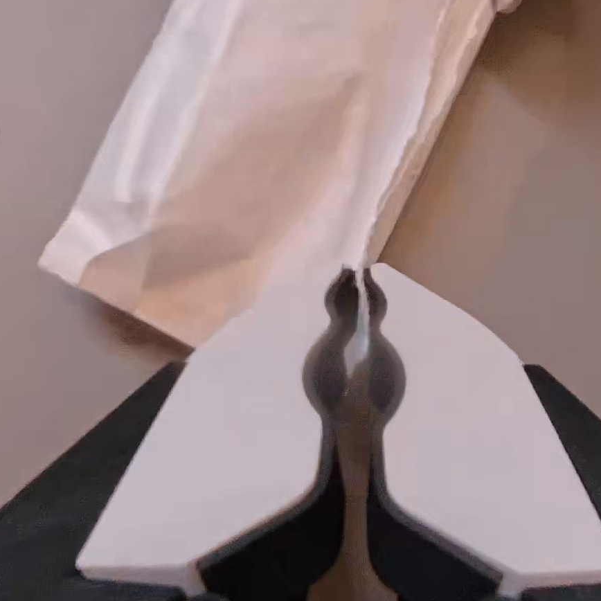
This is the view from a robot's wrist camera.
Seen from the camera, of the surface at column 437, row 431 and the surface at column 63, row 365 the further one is the surface at column 63, row 365.
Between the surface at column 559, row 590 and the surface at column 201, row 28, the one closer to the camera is the surface at column 559, row 590.
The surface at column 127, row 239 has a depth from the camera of 4.4 inches.
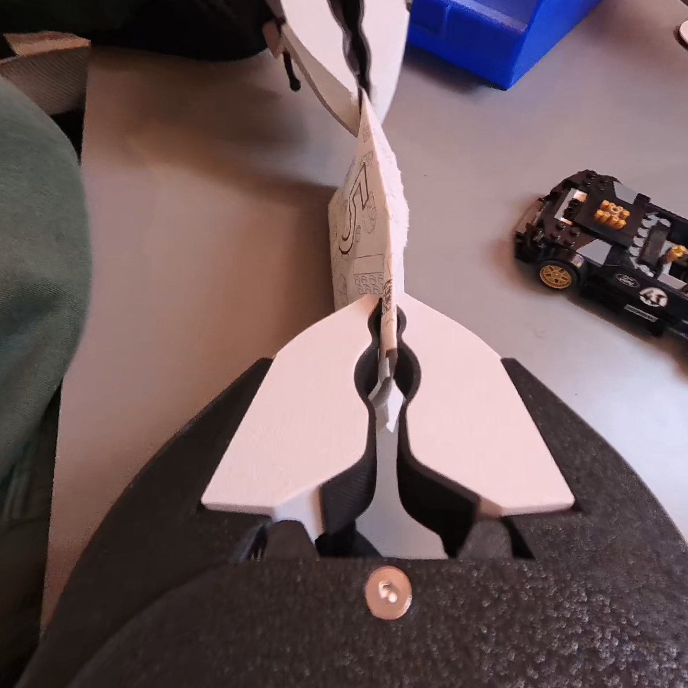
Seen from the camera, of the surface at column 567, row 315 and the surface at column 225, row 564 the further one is the surface at column 567, row 315.
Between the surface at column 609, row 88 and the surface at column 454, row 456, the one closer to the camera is the surface at column 454, row 456.
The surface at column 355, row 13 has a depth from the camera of 7.0 inches.
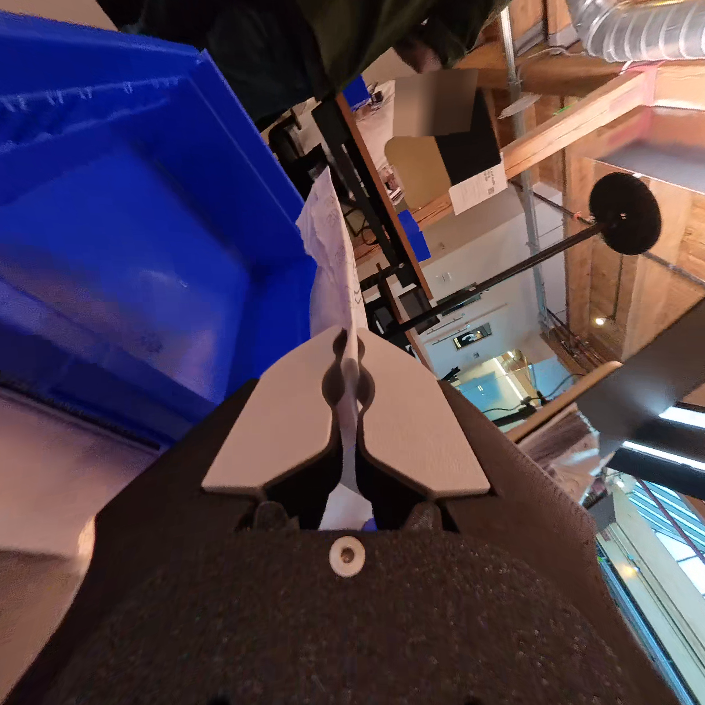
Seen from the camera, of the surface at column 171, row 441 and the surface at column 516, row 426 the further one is the surface at column 516, row 426.
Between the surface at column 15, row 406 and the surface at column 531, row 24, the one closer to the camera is the surface at column 15, row 406.
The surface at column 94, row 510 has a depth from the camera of 5.2 inches.
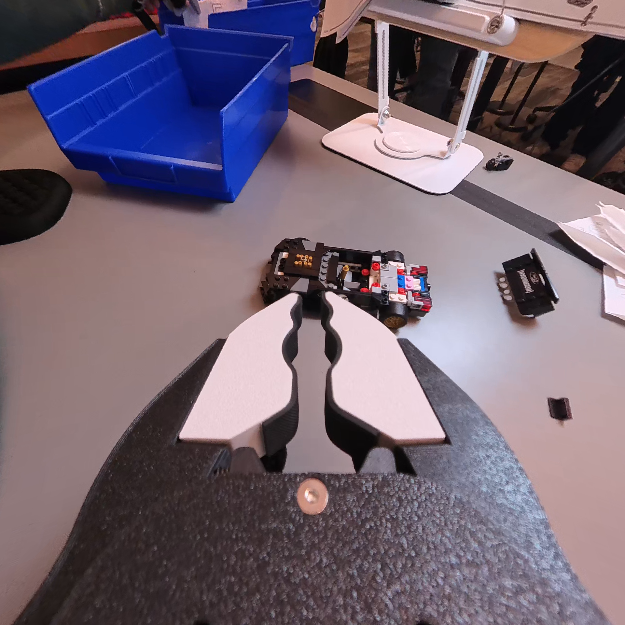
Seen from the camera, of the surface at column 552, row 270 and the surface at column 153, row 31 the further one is the surface at column 153, row 31.
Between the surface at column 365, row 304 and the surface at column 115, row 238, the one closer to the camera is the surface at column 365, row 304.
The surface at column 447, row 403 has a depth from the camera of 2.8 inches.
